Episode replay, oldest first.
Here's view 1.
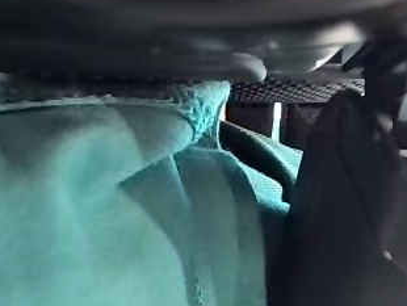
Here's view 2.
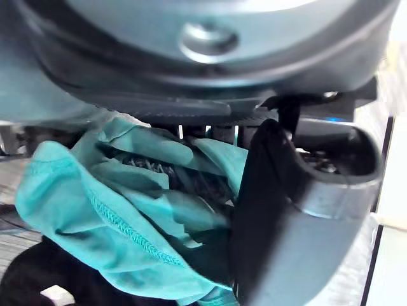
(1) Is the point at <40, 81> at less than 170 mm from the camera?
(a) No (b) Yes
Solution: b
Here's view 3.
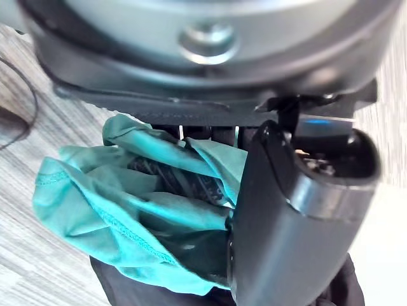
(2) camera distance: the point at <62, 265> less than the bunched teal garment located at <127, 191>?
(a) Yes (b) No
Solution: b
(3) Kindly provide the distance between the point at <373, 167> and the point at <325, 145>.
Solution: 12 mm
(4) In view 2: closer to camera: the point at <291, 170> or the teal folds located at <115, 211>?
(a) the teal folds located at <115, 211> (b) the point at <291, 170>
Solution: b
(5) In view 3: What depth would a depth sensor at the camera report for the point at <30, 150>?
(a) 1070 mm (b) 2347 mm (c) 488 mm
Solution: c
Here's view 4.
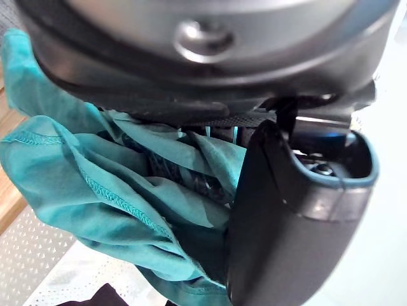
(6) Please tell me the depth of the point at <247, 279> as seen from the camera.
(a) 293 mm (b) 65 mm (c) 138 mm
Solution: b
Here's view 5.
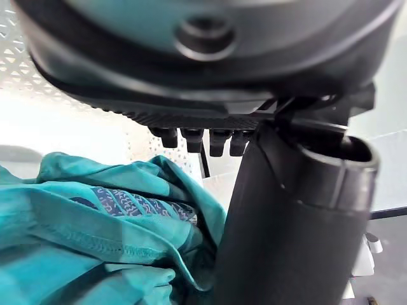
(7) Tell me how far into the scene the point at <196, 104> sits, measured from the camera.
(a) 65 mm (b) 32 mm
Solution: a
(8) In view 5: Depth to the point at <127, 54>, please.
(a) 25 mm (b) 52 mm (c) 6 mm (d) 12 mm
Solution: b
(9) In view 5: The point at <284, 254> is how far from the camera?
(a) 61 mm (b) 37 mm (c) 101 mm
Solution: a
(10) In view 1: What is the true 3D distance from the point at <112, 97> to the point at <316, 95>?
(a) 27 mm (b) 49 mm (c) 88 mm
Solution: b
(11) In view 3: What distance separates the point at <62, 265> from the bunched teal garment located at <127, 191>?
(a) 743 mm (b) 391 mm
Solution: a
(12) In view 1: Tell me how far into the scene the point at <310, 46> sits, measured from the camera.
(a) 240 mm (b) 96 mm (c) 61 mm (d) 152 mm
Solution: c
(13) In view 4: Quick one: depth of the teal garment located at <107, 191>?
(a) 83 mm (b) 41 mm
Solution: a
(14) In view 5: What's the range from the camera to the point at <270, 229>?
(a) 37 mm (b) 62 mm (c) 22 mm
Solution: b
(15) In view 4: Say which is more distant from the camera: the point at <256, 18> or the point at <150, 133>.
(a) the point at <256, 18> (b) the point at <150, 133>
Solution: b
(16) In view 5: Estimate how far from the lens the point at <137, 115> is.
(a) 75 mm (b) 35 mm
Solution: a
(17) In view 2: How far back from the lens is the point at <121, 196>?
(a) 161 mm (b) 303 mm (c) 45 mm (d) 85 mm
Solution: d
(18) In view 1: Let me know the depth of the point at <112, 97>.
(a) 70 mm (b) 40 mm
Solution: a
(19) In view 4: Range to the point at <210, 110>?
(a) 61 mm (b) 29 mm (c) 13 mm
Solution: a
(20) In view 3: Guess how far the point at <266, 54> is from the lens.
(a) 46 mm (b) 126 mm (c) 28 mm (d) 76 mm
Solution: a
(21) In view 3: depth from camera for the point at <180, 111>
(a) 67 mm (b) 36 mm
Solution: a
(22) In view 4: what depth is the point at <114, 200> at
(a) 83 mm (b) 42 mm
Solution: a
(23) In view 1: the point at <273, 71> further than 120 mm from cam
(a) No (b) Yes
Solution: a
